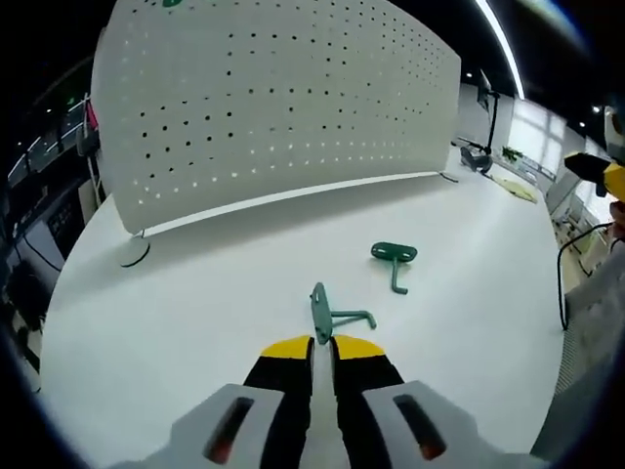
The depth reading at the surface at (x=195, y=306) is 13.9 cm.
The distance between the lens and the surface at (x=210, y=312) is 13.7 cm.
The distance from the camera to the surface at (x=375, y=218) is 26.2 cm.
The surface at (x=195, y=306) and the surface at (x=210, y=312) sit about 1.5 cm from each other.
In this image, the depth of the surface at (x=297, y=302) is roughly 15.3 cm.
